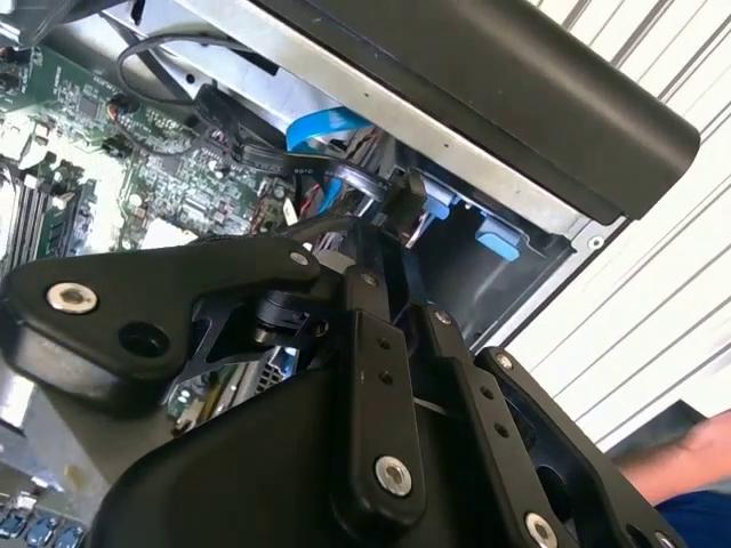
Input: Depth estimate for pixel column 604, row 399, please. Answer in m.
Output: 0.410
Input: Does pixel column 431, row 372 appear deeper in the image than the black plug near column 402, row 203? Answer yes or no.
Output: no
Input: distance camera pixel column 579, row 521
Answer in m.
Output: 0.090
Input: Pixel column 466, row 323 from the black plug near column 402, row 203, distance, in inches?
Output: 3.8
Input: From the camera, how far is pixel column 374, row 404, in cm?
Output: 7.7
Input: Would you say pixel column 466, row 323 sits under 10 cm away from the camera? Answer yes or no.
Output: no
